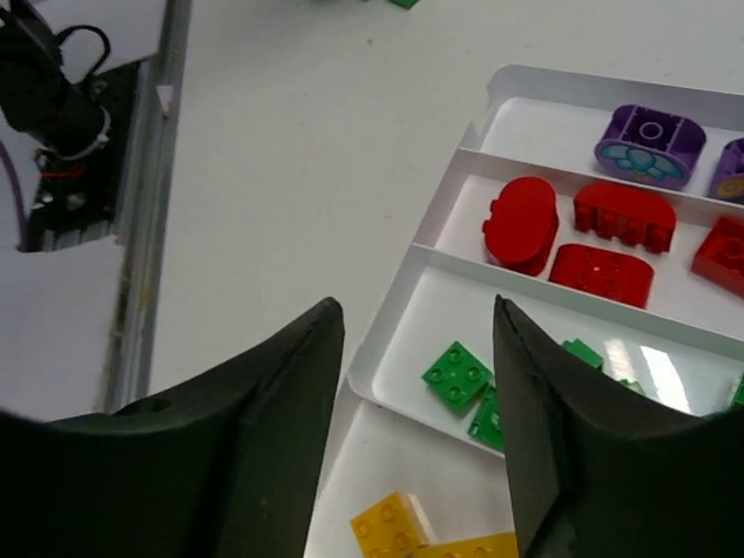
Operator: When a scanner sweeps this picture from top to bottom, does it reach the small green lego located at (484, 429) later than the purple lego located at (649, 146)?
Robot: Yes
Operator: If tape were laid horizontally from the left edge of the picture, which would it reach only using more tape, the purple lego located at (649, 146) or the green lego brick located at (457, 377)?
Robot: The purple lego
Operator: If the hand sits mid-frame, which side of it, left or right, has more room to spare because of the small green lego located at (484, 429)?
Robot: Left
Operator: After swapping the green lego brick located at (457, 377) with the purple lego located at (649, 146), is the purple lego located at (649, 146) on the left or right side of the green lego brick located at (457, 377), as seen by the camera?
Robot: Left
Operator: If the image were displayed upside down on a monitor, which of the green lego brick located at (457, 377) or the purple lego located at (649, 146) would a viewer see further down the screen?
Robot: The purple lego
